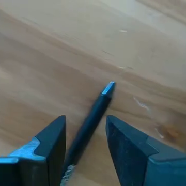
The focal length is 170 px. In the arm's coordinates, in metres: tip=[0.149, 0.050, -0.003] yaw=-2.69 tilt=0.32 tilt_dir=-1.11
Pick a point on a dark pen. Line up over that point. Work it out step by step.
Dark pen: pixel (94, 114)
Where the gripper would land: (88, 120)
Error right in the picture ≈ 0.004 m
Error up in the picture ≈ 0.004 m
Picture right, in the arm's axes = (cos(yaw), sin(yaw)) = (cos(-2.69), sin(-2.69)) = (-0.900, -0.436)
Picture up, in the arm's axes = (-sin(yaw), cos(yaw)) = (0.436, -0.900)
Move = error right · picture right + error up · picture up = 0.004 · (-0.900, -0.436) + 0.004 · (0.436, -0.900) = (-0.002, -0.005) m
Goal = tip + move = (0.149, 0.050) + (-0.002, -0.005) = (0.147, 0.045) m
Distance to move = √((-0.002)² + (-0.005)²) = 0.005 m
Lined up already (within 0.02 m)? 0.005 < 0.02, so yes
